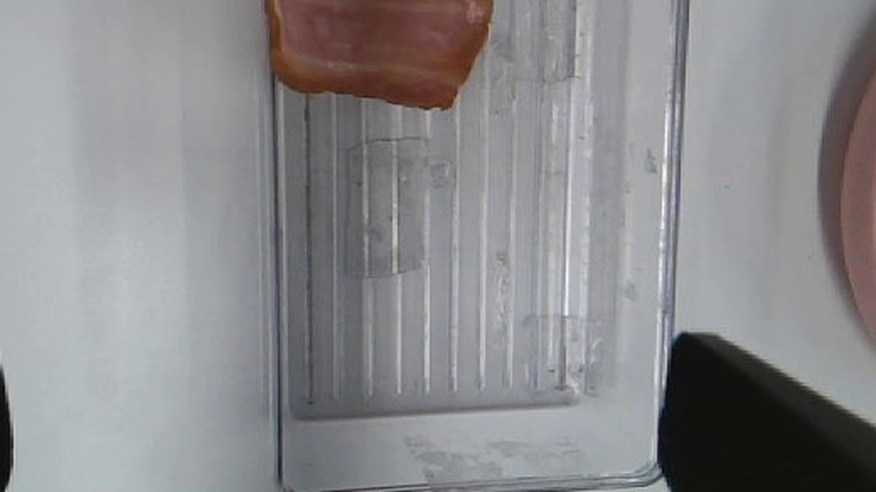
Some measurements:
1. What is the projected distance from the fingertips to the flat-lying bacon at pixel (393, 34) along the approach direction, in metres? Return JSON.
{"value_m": 0.193}
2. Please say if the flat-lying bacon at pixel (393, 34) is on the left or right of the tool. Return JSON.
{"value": "right"}
